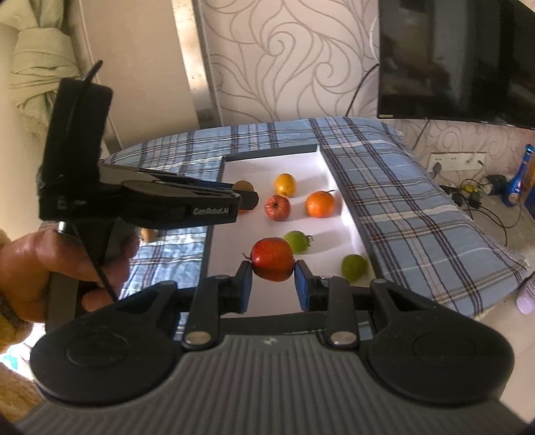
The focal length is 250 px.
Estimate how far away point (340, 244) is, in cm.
28.8
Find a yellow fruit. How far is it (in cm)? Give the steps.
Location: (285, 184)
Opposite edges: (274, 185), (296, 185)
Apparent size = 296 - 274 = 22 px
True size ~ 3.2 cm
Depth = focal length * true size / apparent size = 250 * 3.2 / 22 = 36.4 cm
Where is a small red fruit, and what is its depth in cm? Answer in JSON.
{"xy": [278, 207], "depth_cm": 30.9}
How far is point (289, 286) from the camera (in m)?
0.254
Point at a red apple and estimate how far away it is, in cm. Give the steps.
Location: (272, 259)
Opposite edges: (250, 259), (294, 259)
Apparent size = 294 - 250 = 44 px
True size ~ 2.5 cm
Depth = focal length * true size / apparent size = 250 * 2.5 / 44 = 14.2 cm
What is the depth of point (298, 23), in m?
0.519
